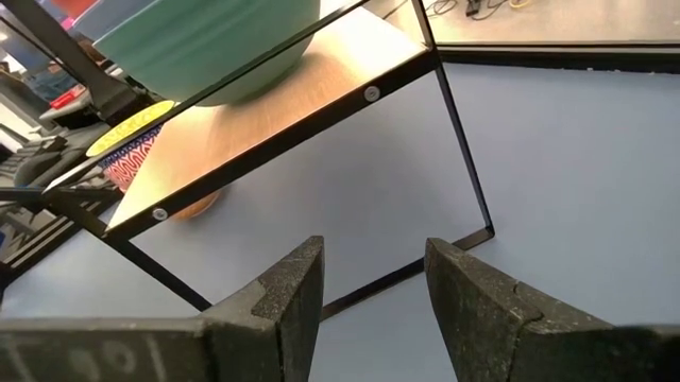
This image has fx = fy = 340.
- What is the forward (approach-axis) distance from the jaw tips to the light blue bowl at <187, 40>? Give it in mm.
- 96mm
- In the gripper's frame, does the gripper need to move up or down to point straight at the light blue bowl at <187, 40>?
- up
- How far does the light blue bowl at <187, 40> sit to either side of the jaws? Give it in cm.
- 9.3cm left
